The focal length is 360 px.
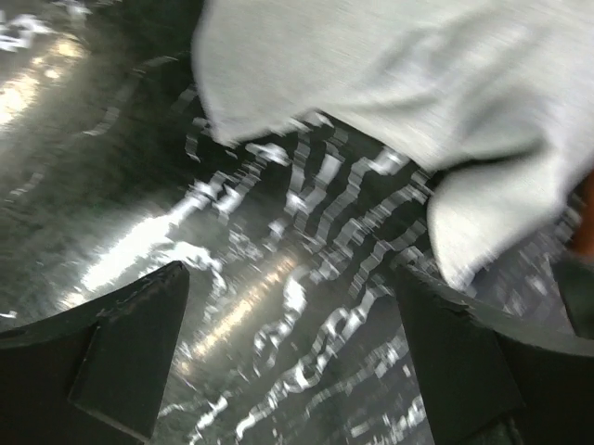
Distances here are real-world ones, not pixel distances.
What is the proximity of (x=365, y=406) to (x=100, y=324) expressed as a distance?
0.305 m

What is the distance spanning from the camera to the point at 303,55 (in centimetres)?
17.3

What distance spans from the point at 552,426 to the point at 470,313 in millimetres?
34

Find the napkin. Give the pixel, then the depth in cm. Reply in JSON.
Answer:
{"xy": [418, 83], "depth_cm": 20.4}

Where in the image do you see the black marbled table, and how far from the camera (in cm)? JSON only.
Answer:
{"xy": [111, 185], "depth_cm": 18.6}

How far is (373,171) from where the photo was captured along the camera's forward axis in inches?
9.67

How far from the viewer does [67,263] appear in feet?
0.625

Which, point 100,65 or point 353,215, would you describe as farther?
point 353,215

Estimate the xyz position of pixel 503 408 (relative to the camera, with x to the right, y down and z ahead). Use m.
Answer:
(0.042, 0.038, 0.074)

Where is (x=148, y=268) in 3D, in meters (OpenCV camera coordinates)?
(-0.086, 0.025, 0.208)

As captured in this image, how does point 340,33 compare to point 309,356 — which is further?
point 309,356

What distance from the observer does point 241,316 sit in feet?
0.802

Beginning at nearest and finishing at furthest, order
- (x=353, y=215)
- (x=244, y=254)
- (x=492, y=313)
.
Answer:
(x=492, y=313)
(x=244, y=254)
(x=353, y=215)

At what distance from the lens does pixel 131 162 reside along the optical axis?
0.610 ft

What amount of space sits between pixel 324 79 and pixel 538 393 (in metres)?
0.162

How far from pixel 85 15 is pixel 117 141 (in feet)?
0.182

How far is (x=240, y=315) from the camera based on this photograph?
0.800 feet

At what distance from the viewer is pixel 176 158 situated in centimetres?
19.4

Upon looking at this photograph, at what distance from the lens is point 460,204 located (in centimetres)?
27.1
